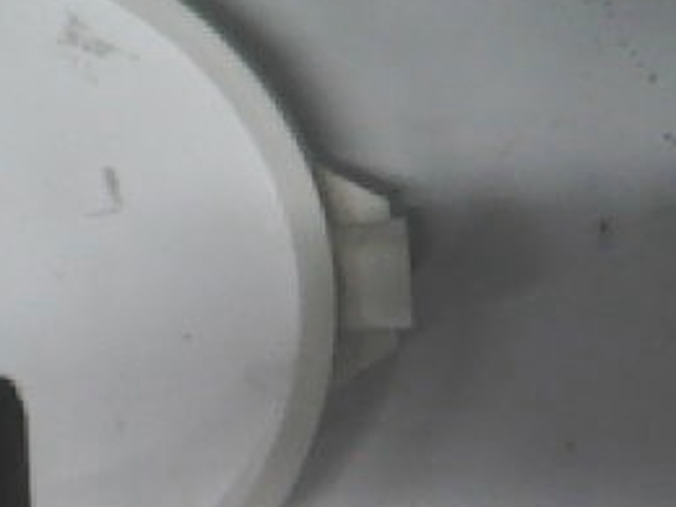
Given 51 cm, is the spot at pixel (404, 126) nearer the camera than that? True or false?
true

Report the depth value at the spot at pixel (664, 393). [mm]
223 mm or so.

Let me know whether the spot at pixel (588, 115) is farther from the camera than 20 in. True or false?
false

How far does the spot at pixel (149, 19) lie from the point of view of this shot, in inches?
Looks like 8.3 in.

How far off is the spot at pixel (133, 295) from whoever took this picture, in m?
That's 0.220 m.

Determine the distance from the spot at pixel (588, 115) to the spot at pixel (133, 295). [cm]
Best guess: 8.3 cm.

